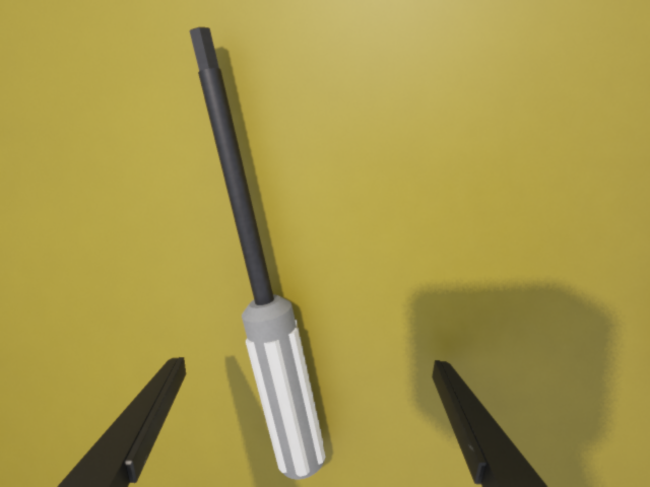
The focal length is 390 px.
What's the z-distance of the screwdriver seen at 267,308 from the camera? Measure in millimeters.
That's 115 mm.
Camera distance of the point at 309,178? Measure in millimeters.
Approximately 113 mm.
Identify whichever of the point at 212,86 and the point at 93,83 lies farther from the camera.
It would be the point at 93,83.
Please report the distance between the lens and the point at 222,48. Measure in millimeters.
The camera is 108 mm from the point at 222,48.
